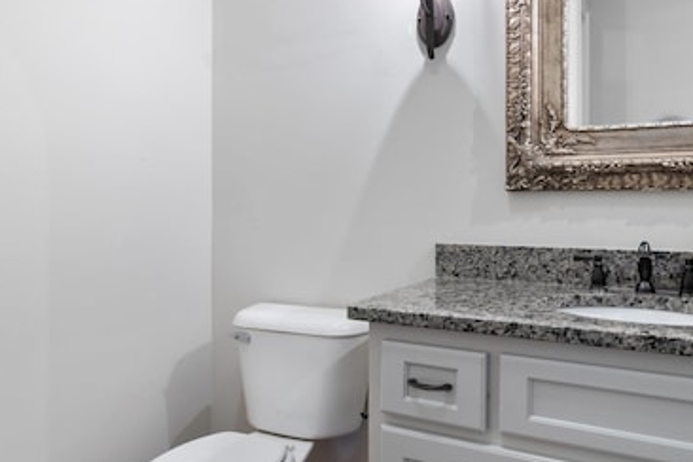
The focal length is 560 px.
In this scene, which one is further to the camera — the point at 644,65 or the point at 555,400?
the point at 644,65

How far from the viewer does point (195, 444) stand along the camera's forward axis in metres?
1.62

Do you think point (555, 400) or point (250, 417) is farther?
point (250, 417)

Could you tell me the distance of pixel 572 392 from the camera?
101cm

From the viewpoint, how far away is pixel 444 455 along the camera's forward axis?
113 centimetres

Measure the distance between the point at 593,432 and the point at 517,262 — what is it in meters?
0.63

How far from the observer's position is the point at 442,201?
1.68 metres

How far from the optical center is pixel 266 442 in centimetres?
162

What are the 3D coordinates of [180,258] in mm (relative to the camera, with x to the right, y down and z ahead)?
(-581, 95, 2052)

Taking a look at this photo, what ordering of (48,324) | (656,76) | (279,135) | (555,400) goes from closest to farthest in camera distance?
1. (555,400)
2. (656,76)
3. (48,324)
4. (279,135)

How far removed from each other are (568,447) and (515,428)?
97mm

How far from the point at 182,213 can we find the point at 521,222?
1179 millimetres

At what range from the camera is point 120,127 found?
5.98 ft

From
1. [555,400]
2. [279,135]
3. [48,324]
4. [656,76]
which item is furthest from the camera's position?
[279,135]

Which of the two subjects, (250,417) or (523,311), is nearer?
(523,311)

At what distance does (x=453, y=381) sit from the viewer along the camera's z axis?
112 cm

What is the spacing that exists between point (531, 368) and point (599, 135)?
2.40 ft

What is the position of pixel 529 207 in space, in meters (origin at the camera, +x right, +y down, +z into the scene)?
(0.52, -0.07, 1.55)

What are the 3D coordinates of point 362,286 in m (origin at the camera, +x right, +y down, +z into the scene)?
(0.06, 0.18, 1.84)

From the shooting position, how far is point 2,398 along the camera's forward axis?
1.54m

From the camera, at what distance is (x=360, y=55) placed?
1.80m

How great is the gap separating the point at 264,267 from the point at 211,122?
23.1 inches

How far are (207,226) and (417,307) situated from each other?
1191mm
